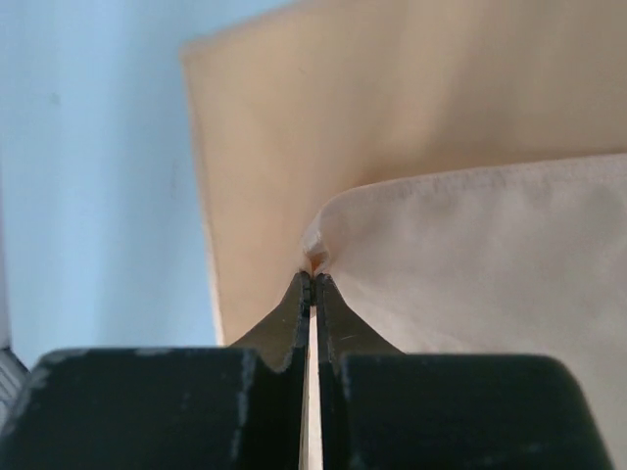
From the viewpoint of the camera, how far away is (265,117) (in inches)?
7.50

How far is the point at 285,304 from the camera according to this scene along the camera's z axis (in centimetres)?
10.9

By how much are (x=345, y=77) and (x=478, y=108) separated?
57 mm

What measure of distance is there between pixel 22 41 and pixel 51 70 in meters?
0.046

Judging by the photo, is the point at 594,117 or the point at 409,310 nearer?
the point at 594,117

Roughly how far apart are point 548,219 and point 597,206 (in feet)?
0.048

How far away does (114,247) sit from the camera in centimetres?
28.8

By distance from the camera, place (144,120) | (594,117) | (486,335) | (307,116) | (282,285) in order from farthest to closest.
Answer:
1. (144,120)
2. (282,285)
3. (307,116)
4. (486,335)
5. (594,117)

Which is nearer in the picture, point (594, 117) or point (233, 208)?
point (594, 117)

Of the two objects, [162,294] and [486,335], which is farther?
[162,294]

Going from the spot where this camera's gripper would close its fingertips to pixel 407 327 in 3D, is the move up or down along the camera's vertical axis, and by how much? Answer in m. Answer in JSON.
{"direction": "down", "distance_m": 0.022}

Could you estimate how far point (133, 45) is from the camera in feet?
0.763

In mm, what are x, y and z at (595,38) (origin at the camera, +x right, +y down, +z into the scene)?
(86, -62, 118)

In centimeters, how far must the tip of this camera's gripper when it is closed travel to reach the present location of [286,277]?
5.6

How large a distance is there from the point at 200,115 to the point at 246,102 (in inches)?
1.37

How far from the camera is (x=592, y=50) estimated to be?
119 mm

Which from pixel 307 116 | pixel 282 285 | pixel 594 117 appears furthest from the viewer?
pixel 282 285

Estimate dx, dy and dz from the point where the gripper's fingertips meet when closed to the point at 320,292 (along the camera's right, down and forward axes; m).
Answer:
(0.002, 0.000, -0.029)

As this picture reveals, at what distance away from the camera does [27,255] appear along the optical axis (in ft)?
1.231

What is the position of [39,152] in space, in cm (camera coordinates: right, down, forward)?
(-23.6, -7.3, 32.1)

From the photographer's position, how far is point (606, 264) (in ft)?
0.414

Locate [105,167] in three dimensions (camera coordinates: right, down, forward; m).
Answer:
(-0.153, -0.050, 0.274)

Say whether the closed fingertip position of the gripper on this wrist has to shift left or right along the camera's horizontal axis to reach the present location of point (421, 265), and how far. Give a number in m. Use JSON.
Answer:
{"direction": "right", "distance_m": 0.043}

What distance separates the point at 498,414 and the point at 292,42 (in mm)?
179

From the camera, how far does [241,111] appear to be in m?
0.197

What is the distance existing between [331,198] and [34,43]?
0.283m

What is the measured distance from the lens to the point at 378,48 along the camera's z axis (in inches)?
6.06
